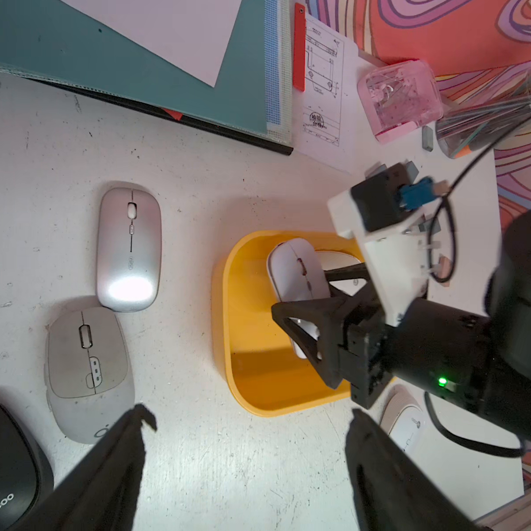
<question>you're the gripper. is the white mouse @ (297, 272) less than 350 millimetres from your fingertips?</question>
<answer>Yes</answer>
